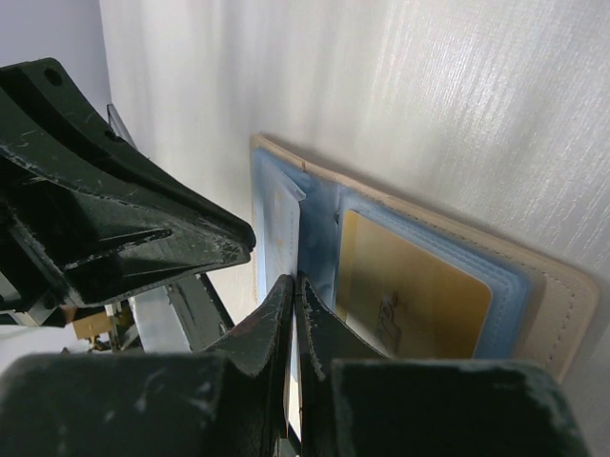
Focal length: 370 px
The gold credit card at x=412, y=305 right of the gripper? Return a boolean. true
